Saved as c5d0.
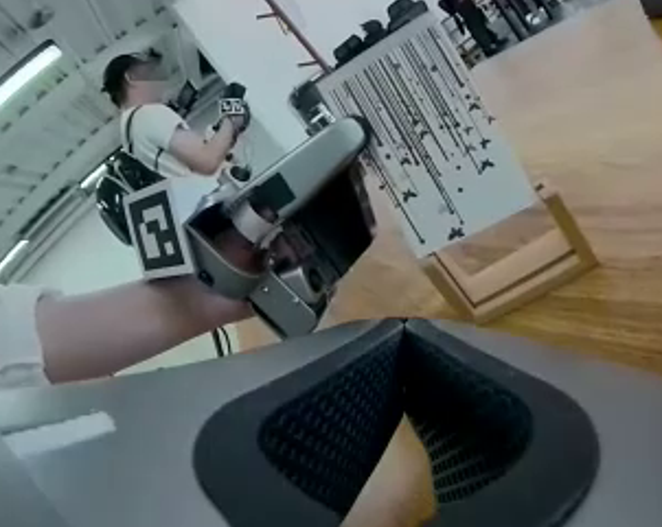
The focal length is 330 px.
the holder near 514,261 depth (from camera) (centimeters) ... 22.6
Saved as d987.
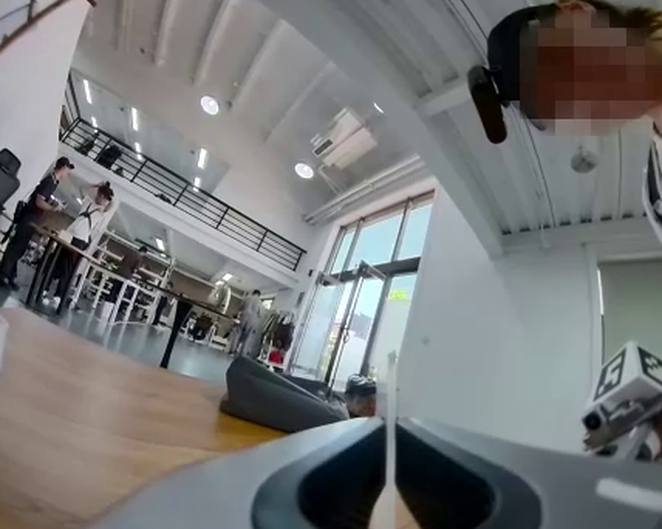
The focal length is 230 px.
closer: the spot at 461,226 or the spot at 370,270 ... spot at 461,226
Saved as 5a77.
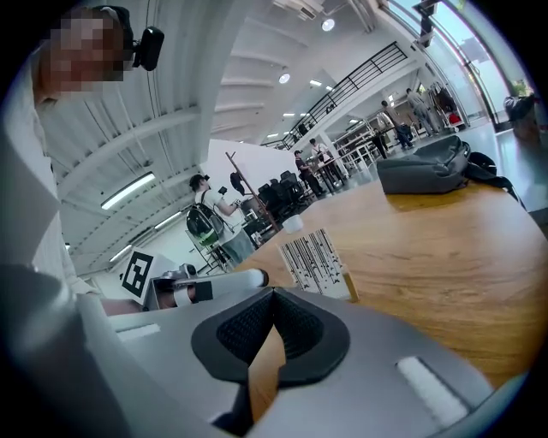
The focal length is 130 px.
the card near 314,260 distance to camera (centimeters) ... 20.2
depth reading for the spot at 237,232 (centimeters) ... 139.0
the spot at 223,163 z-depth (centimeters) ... 305.5
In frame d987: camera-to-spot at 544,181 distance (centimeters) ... 155.9
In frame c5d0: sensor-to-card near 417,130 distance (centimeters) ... 18.1
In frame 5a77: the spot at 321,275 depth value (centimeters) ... 20.0
